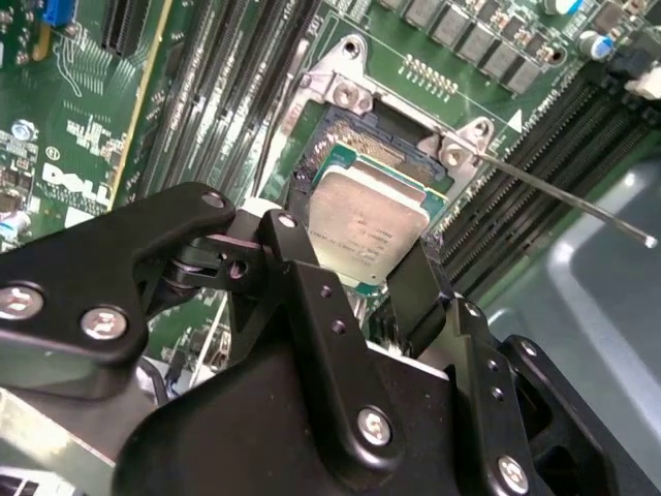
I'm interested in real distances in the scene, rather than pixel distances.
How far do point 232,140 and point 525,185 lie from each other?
114 mm

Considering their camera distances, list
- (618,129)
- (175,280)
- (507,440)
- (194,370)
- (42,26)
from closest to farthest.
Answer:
(507,440) < (175,280) < (42,26) < (618,129) < (194,370)

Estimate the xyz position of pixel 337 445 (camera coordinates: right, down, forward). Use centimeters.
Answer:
(0.1, 2.9, 6.0)

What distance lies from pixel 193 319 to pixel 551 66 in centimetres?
18.9

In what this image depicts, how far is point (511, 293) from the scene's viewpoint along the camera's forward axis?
0.192 metres

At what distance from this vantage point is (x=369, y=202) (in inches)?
5.61

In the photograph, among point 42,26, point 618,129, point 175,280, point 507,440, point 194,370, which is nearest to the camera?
point 507,440

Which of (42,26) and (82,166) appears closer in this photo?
(42,26)

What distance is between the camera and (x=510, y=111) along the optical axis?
147mm

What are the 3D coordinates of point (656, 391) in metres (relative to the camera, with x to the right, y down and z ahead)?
(0.102, 0.046, 0.126)

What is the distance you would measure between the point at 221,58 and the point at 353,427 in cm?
12.3

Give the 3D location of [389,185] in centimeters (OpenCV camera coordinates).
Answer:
(2.1, -2.1, 14.5)

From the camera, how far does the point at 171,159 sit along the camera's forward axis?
0.508ft

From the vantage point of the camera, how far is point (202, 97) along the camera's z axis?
0.142m

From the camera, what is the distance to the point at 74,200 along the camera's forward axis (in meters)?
0.169

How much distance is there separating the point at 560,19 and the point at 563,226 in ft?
0.275

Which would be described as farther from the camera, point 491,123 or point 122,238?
point 491,123

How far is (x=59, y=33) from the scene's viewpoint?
0.133 meters

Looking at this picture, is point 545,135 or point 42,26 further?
point 545,135

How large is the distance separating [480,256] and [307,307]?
124 millimetres

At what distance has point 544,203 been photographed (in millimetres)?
167

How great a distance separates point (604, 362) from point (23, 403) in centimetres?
16.5

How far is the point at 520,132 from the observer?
0.151m
